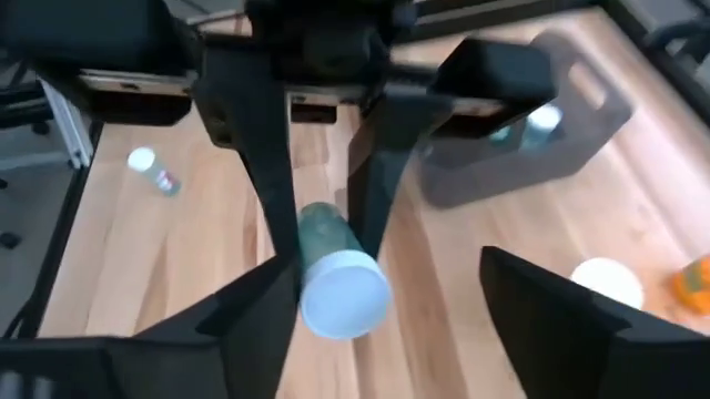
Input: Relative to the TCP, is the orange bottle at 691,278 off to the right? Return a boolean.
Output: true
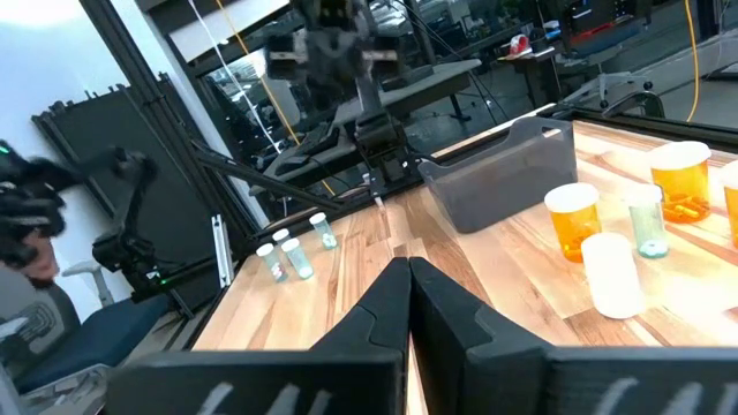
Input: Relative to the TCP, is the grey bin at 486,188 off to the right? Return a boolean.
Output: true
